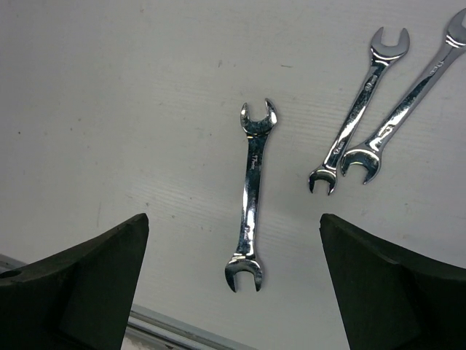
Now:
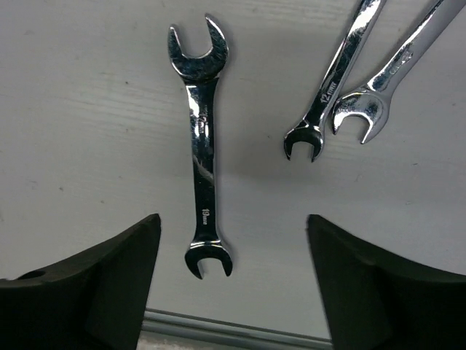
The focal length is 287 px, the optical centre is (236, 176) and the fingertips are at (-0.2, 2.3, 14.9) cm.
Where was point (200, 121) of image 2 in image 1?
[253, 160]
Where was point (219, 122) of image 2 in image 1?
[266, 163]
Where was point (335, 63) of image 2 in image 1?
[343, 129]
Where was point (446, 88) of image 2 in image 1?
[419, 151]
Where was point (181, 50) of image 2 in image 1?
[248, 116]
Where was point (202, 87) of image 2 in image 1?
[257, 138]
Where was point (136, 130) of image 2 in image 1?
[209, 165]
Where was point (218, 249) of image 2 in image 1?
[252, 264]
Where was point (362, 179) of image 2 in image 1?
[366, 213]
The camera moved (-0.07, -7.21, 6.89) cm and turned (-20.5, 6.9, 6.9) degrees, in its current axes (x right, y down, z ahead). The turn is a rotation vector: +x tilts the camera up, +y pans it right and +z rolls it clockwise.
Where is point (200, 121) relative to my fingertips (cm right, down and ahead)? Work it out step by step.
Match in image 1: (253, 160)
Lens distortion: small
Without the rotation = (253, 160) rotated by (20.5, -6.9, -6.9) degrees = (209, 50)
Parallax in y = 50 - 121 = -71 px
Pixels from centre = 50 - 176 = -126 px
Depth = (focal length * move down - pixels from centre * move ahead) / parallax = (287 * (-7.21) - (-126) * 6.89) / (-71) = (-2069.27 - (-868.14)) / (-71) = -1201.13 / (-71) = 16.9 cm
Right of the camera = (x - centre x) * depth / focal length = (200 - 236) * 16.9 / 287 = -2.1 cm
Down from the camera = (y - centre y) * depth / focal length = (121 - 176) * 16.9 / 287 = -3.2 cm
Offset = (right, down, depth) - fingertips = (-2.1, -3.2, 16.9) - (-0.2, 2.3, 14.9) = (-1.9, -5.5, 2.0) cm
Would the fingertips close on that exact spot? no
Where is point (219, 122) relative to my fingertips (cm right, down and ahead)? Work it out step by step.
Match in image 1: (266, 163)
Lens distortion: small
Without the rotation = (266, 163) rotated by (20.5, -6.9, -6.9) degrees = (224, 52)
Parallax in y = 52 - 122 = -70 px
Pixels from centre = 52 - 176 = -124 px
Depth = (focal length * move down - pixels from centre * move ahead) / parallax = (287 * (-7.21) - (-124) * 6.89) / (-70) = (-2069.27 - (-854.36)) / (-70) = -1214.91 / (-70) = 17.4 cm
Right of the camera = (x - centre x) * depth / focal length = (219 - 236) * 17.4 / 287 = -1.0 cm
Down from the camera = (y - centre y) * depth / focal length = (122 - 176) * 17.4 / 287 = -3.3 cm
Offset = (right, down, depth) - fingertips = (-1.0, -3.3, 17.4) - (-0.2, 2.3, 14.9) = (-0.8, -5.6, 2.5) cm
Would the fingertips close on that exact spot? no
